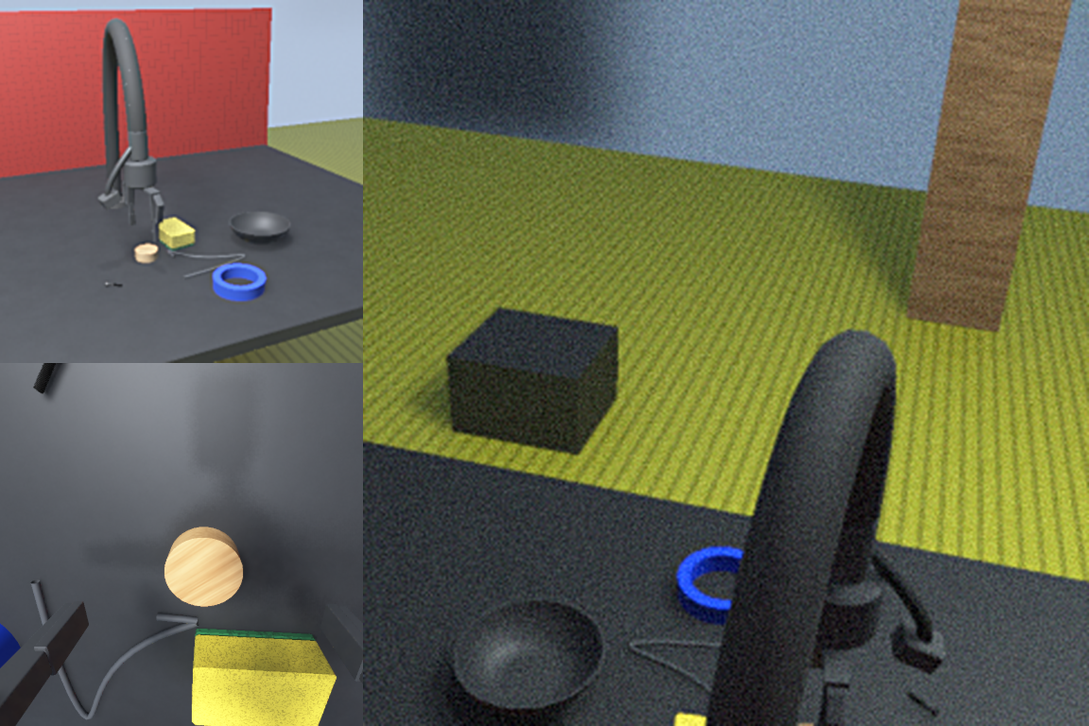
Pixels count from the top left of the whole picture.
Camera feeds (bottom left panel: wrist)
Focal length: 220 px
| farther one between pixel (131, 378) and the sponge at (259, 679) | sponge at (259, 679) |
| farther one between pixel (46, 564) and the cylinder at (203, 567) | pixel (46, 564) |
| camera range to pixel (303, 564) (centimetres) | 15 |
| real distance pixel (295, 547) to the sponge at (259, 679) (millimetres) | 92 |
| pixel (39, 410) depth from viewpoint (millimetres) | 133 |
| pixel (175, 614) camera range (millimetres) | 178 |
